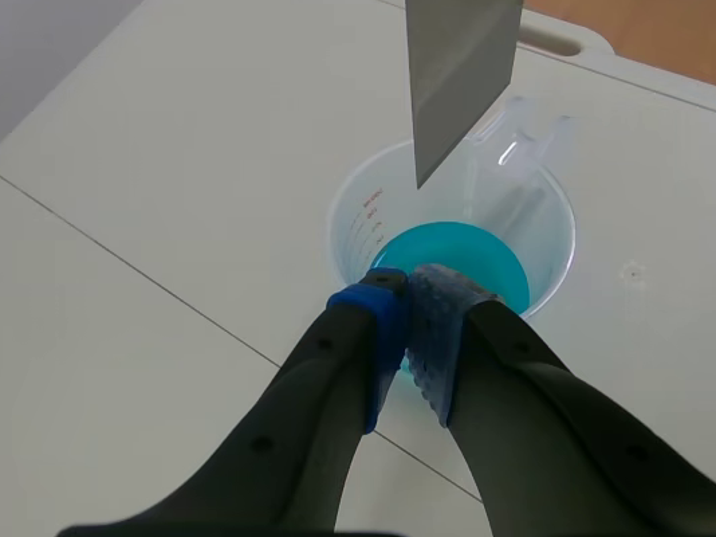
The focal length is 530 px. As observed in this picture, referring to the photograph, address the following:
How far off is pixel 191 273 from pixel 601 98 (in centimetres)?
26.5

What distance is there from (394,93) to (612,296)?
182 millimetres

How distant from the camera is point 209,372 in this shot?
0.283 metres

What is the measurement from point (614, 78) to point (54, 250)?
364 mm

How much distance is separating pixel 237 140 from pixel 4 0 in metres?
0.297

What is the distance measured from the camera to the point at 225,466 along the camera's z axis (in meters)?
0.058

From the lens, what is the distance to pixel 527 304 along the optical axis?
0.243 metres

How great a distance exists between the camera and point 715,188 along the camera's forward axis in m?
0.277

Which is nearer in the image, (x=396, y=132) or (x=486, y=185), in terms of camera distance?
(x=486, y=185)

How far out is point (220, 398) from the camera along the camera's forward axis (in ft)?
0.907

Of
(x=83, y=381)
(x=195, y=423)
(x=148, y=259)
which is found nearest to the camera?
(x=195, y=423)

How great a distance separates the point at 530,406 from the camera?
0.238 feet

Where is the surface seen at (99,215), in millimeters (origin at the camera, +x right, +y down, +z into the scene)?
(-167, -34, 340)

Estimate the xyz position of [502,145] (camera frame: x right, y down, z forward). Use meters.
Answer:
(0.062, -0.053, 0.227)

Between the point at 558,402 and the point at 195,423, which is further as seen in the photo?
the point at 195,423

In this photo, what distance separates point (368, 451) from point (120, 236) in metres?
0.204

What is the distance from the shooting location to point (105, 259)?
325 millimetres

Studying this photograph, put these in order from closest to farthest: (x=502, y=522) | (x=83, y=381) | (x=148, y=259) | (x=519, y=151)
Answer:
(x=502, y=522) < (x=519, y=151) < (x=83, y=381) < (x=148, y=259)

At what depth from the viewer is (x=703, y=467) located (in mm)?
225

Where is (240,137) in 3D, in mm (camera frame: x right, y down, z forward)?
(-77, -86, 348)

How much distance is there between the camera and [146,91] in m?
0.381

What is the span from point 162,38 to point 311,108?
5.84 inches

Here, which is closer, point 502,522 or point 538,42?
point 502,522
